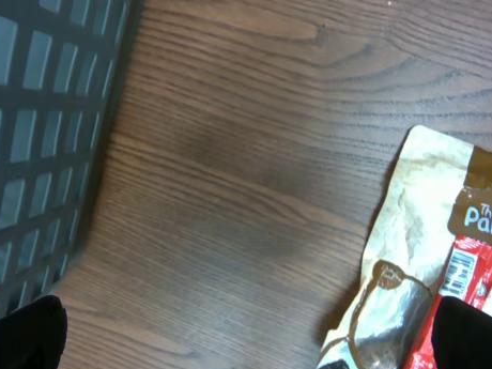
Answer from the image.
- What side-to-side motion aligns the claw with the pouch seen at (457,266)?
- 14.3 centimetres to the right
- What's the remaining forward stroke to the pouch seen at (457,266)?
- approx. 11.5 centimetres
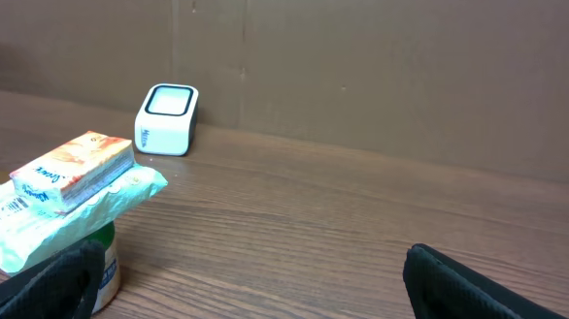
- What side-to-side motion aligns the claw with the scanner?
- 14.3 centimetres to the left
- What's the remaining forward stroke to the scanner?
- approx. 40.7 centimetres
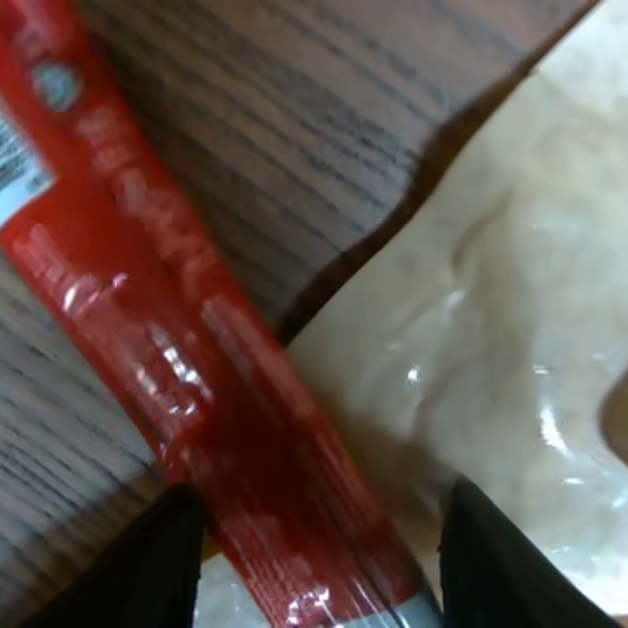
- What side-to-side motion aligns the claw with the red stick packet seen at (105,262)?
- 2.9 centimetres to the left
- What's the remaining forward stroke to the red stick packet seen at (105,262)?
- approx. 0.6 centimetres
